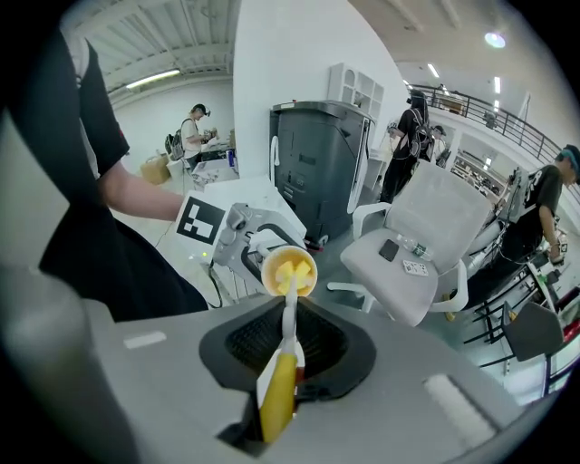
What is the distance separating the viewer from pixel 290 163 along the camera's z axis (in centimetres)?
85.8

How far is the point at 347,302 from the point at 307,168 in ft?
2.905

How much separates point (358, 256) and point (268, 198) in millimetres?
568

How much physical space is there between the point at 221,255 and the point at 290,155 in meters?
0.830

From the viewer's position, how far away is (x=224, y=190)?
2.744 ft

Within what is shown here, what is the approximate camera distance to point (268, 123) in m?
0.831

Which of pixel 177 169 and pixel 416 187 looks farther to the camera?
pixel 177 169

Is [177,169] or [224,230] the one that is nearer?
[224,230]

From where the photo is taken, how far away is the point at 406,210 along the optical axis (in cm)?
60.7

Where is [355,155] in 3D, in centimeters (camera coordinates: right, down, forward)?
(40.7, -48.3, 77.8)

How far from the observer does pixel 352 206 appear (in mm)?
1108

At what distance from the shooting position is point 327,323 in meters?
0.062

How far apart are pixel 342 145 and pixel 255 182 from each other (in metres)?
0.631

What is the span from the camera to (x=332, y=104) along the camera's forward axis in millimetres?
523

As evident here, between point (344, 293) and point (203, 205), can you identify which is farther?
point (344, 293)

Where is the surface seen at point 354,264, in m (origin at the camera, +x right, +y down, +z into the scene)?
(0.268, 0.150, 0.554)

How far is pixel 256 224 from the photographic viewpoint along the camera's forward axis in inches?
8.25
